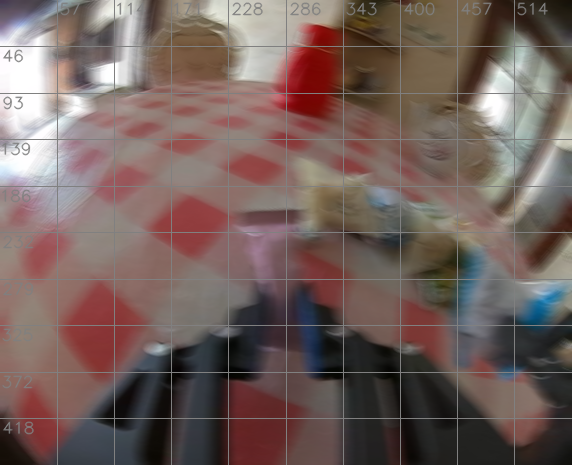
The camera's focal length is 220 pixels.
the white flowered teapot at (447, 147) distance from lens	36.8 cm
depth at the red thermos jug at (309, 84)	40.3 cm
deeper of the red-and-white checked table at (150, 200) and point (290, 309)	The red-and-white checked table at (150, 200)
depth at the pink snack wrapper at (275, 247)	12.0 cm
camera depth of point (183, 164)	22.6 cm
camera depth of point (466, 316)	9.0 cm
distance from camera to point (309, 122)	42.4 cm
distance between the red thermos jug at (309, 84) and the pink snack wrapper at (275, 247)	44.6 cm
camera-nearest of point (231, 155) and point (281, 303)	Point (281, 303)
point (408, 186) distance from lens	32.9 cm
